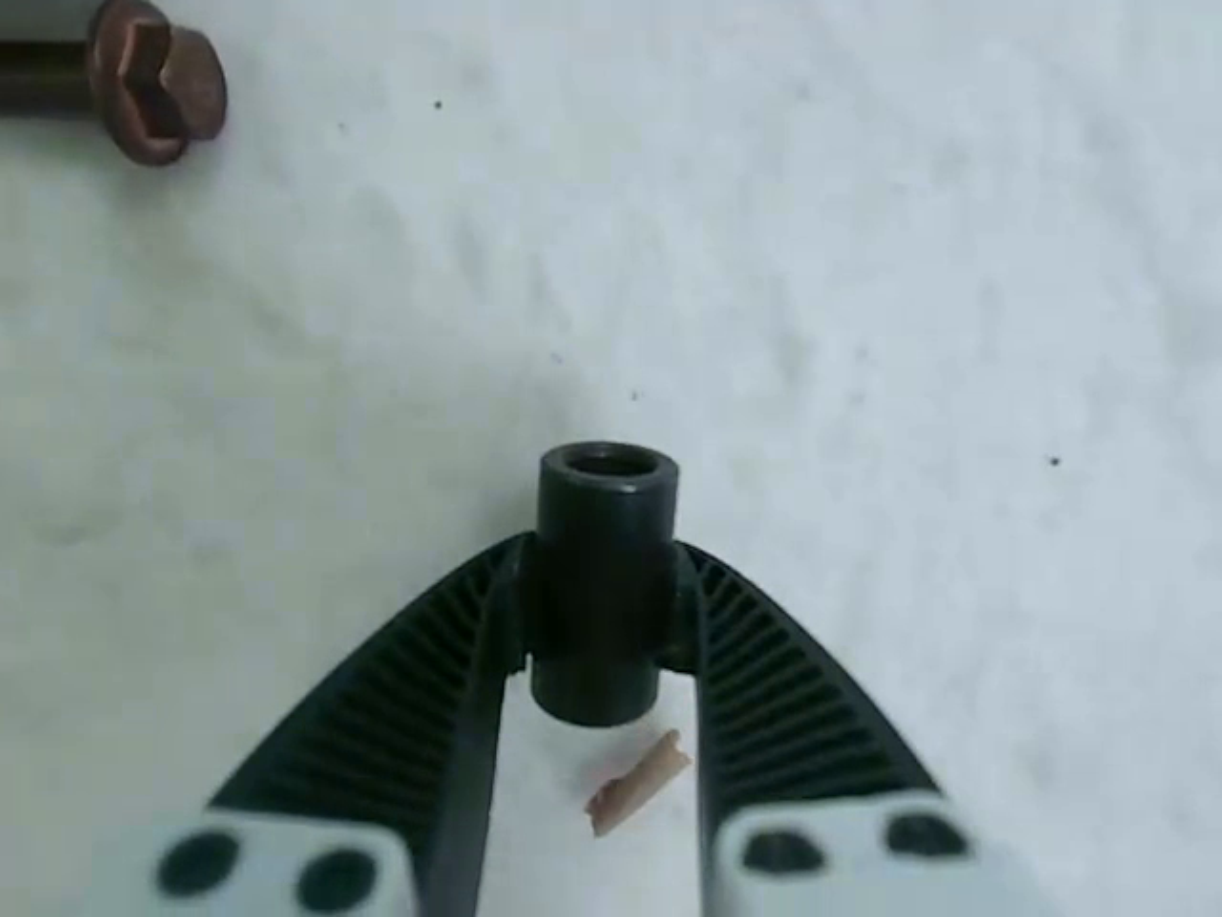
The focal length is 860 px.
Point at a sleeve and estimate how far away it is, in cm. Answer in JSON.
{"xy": [604, 507], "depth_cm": 11.0}
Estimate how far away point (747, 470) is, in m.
0.137
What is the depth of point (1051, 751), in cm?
14.4
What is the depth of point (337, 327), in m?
0.133
